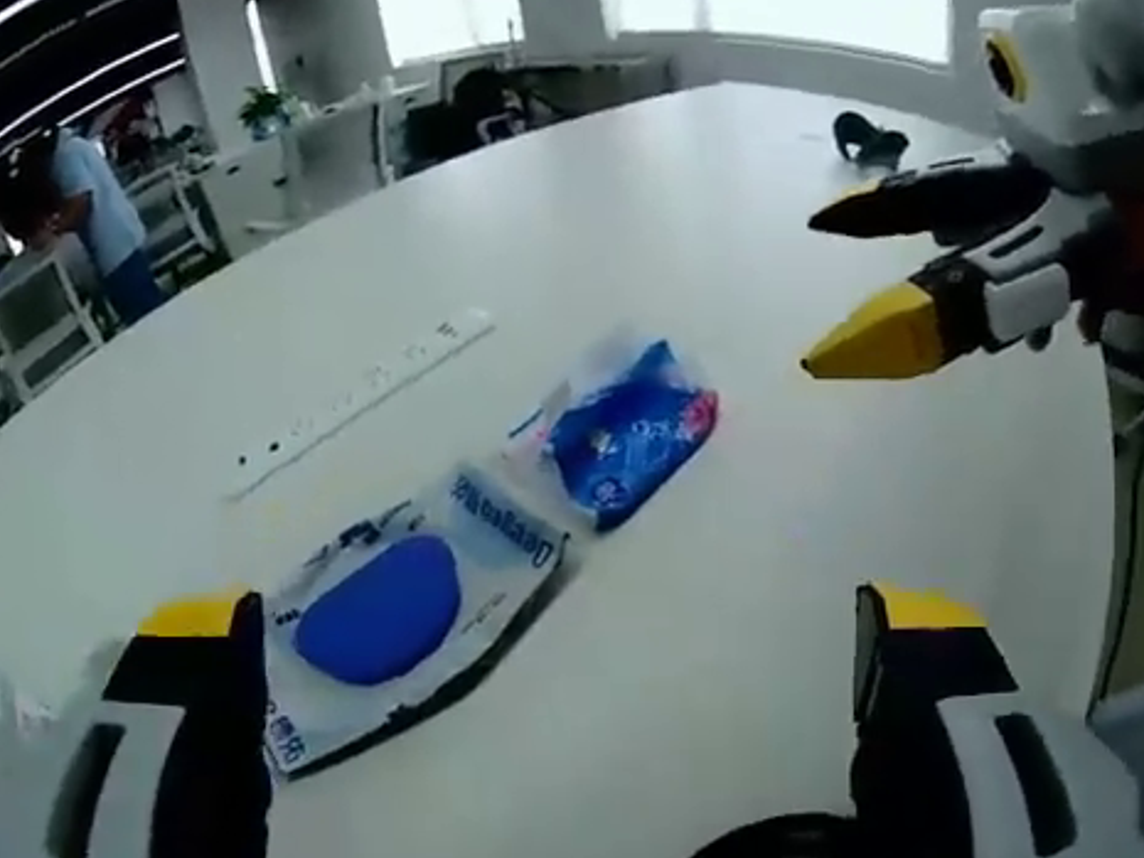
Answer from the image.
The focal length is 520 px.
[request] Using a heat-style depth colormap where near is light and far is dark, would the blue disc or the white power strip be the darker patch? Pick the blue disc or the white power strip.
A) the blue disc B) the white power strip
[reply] B
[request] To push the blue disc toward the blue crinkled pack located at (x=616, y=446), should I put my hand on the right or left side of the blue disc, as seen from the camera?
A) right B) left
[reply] B
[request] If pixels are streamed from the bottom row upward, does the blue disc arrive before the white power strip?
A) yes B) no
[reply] A
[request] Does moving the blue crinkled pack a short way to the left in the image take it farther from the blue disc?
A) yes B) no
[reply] B
